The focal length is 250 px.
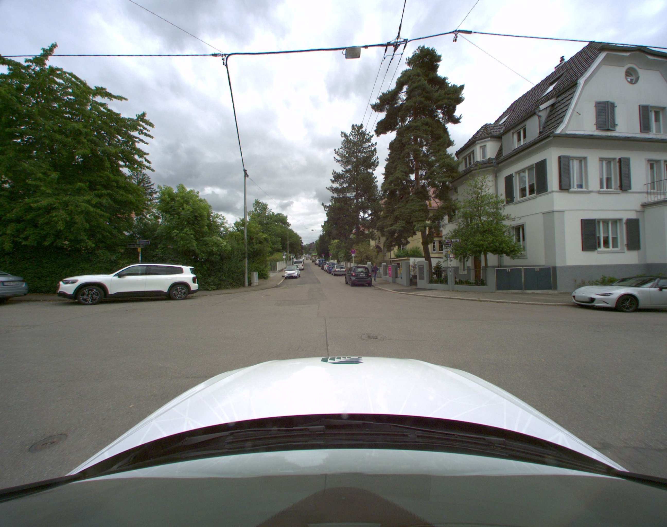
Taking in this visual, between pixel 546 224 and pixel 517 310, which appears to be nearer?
pixel 517 310

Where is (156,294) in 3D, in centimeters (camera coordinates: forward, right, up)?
(1091, -794, -139)

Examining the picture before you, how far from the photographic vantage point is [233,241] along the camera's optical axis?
1779 cm

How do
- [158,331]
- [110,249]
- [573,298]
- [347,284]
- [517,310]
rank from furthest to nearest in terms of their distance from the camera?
[347,284] > [110,249] > [573,298] > [517,310] > [158,331]

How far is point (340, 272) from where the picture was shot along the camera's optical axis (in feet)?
101

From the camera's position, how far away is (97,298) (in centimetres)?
956

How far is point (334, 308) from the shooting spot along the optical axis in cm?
893

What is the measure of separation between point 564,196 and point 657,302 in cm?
690

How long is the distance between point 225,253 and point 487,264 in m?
17.8

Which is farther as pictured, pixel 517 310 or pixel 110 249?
pixel 110 249

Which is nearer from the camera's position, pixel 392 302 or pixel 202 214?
pixel 392 302

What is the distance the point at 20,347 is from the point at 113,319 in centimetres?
252

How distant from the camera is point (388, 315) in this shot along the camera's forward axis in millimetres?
7670

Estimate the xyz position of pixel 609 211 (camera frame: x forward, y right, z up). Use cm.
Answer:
(1364, 1483, 275)

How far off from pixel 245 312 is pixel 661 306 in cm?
1424

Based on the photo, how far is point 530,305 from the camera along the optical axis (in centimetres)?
1033

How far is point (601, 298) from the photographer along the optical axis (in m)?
8.85

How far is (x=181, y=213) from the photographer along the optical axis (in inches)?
571

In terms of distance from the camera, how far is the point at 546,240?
13.7m

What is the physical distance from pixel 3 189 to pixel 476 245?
22085mm

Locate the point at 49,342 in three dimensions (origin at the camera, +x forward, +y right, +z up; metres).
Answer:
(5.03, -5.81, -1.61)

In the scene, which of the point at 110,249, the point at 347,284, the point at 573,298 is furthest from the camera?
the point at 347,284

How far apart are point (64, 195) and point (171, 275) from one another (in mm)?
6196
